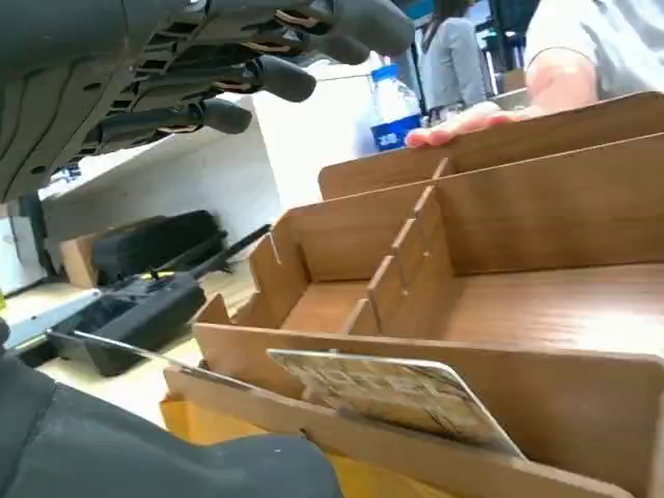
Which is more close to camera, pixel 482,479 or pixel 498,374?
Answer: pixel 482,479
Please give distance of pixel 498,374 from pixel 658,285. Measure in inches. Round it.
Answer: 4
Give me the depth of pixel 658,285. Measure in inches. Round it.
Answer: 7
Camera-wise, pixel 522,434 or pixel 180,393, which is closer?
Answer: pixel 522,434
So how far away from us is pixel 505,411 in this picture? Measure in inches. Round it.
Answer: 5
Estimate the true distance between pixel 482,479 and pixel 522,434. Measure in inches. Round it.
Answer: 1
